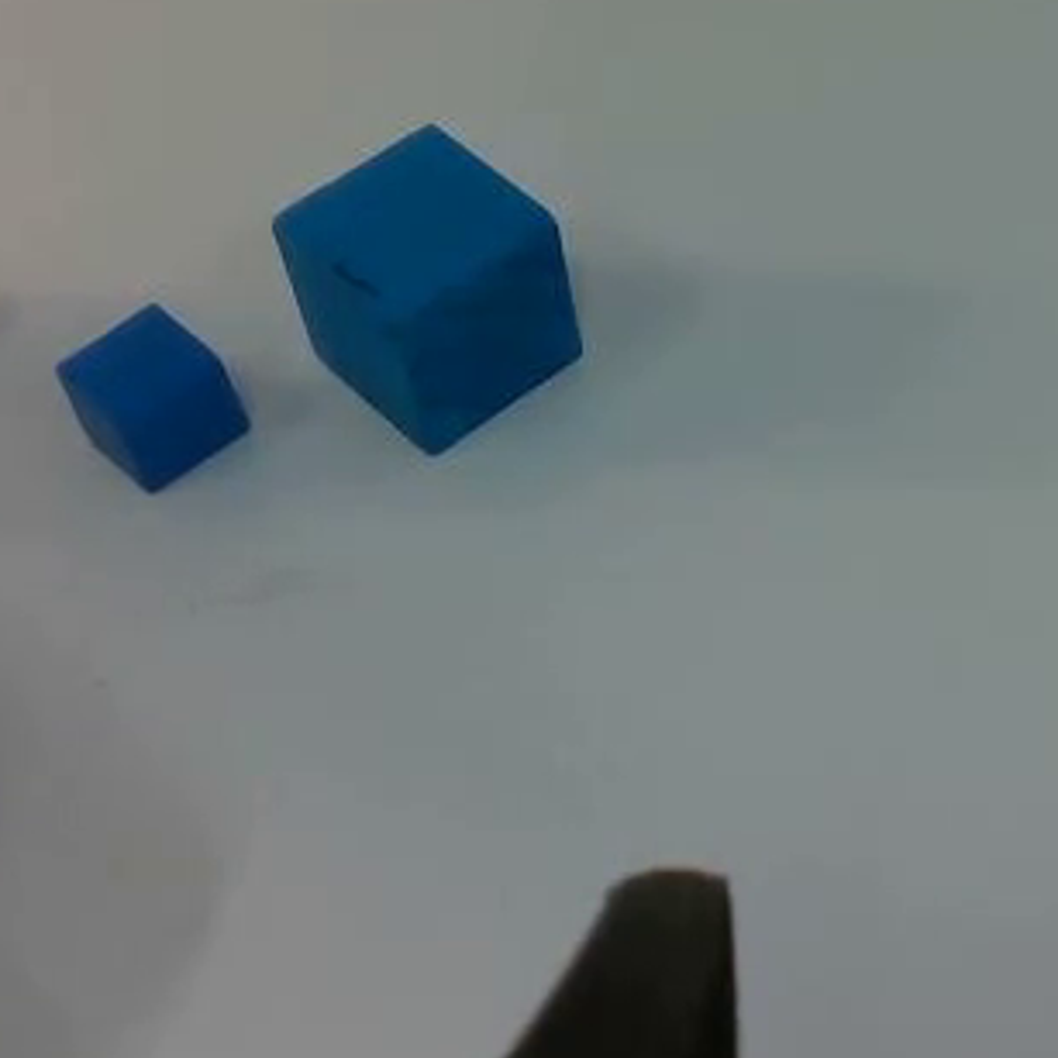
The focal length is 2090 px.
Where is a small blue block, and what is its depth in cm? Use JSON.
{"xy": [153, 398], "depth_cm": 49.5}
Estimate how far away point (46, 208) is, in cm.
57.8
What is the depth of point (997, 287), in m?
0.54
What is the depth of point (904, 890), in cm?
42.8
